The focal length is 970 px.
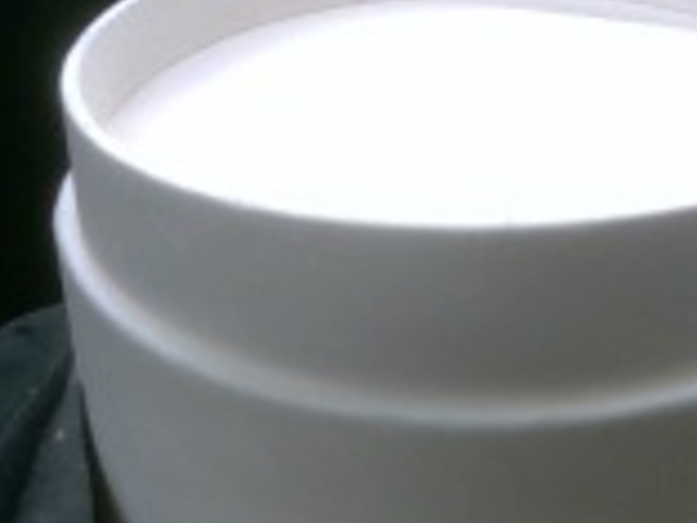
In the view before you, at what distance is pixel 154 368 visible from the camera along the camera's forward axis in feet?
0.200

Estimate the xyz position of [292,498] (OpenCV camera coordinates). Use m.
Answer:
(-0.003, 0.014, 0.058)

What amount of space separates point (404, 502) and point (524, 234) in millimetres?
18

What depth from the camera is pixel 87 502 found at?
73 mm

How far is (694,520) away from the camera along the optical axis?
57 millimetres

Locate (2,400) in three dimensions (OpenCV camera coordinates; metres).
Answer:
(-0.027, 0.011, 0.078)

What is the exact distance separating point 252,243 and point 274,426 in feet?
0.036

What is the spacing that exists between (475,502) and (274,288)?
0.017 m

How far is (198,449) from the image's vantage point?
0.200 feet

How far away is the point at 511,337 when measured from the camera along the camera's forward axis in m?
0.052

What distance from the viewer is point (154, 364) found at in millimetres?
61

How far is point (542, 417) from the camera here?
0.173 feet

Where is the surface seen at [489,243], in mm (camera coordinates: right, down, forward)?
(7, -1, 50)

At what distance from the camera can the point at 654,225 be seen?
1.97 inches

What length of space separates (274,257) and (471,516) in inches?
0.74

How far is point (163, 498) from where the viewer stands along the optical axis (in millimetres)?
65

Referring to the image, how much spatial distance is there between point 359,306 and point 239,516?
0.018 m
